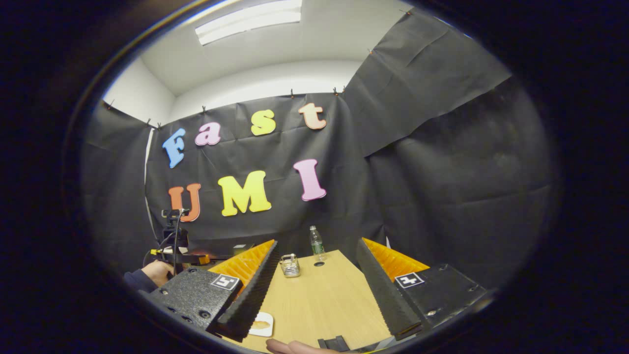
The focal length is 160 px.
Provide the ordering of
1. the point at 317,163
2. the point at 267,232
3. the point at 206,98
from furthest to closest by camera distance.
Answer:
the point at 206,98, the point at 317,163, the point at 267,232

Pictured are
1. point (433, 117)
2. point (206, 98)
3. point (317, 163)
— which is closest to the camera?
point (433, 117)

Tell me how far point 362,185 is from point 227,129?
118.4 cm

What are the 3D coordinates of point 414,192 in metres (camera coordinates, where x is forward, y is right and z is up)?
(0.700, 0.508, -0.071)

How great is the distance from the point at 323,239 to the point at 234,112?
138.1cm

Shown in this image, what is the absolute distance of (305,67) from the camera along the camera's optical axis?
6.249 ft

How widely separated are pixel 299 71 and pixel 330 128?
1.582 m

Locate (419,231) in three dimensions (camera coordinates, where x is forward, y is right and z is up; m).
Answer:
(0.659, 0.545, -0.300)

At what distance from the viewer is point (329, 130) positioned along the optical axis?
3.905 feet

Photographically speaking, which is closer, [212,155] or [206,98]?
[212,155]

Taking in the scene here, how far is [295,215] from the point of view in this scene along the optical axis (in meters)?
1.000

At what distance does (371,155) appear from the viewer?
1.032m

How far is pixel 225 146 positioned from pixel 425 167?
1322 mm

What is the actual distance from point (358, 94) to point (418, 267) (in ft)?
4.366

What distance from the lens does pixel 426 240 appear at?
1.982 feet

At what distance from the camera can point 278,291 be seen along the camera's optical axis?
45.5 cm

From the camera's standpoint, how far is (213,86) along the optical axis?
167.4 cm

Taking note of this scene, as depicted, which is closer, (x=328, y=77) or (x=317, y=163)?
(x=317, y=163)

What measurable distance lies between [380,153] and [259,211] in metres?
0.900

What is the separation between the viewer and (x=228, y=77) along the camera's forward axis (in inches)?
68.91

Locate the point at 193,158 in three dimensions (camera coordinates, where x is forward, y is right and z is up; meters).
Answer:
(0.992, -0.989, 0.204)

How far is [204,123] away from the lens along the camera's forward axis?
1094 mm

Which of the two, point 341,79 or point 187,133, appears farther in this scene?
point 341,79
